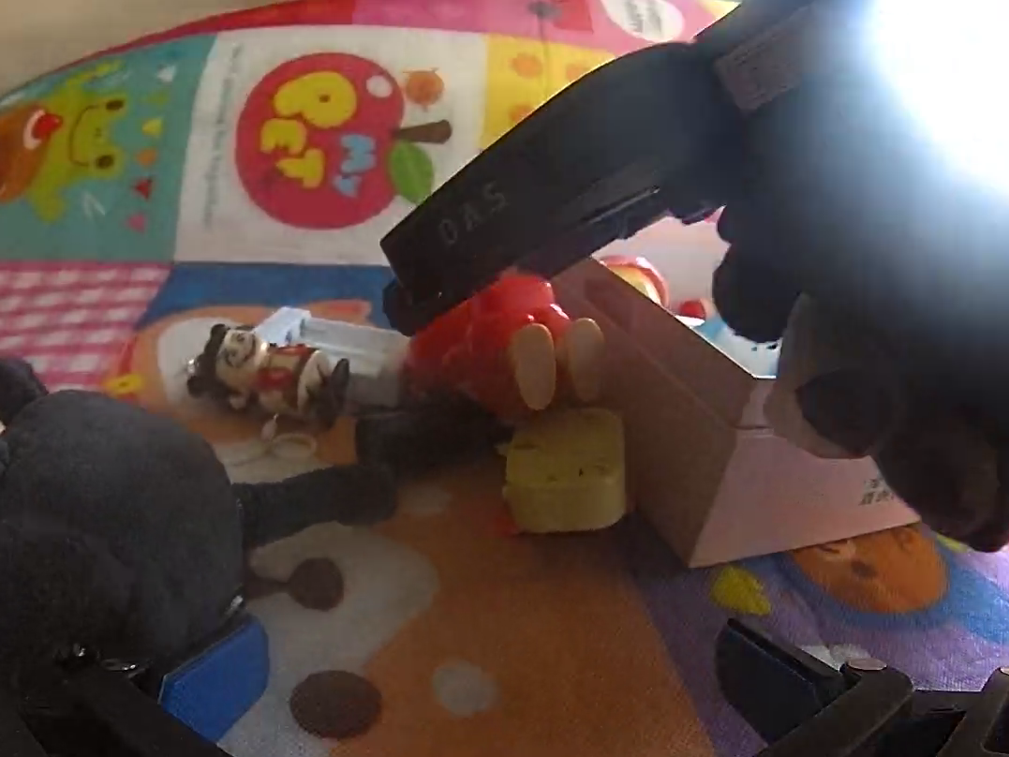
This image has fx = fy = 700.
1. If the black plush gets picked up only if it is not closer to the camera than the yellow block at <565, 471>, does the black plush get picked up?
no
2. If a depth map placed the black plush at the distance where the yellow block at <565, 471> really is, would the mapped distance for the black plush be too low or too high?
too high
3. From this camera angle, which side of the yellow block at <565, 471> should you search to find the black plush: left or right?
left
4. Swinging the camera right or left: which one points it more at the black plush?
left
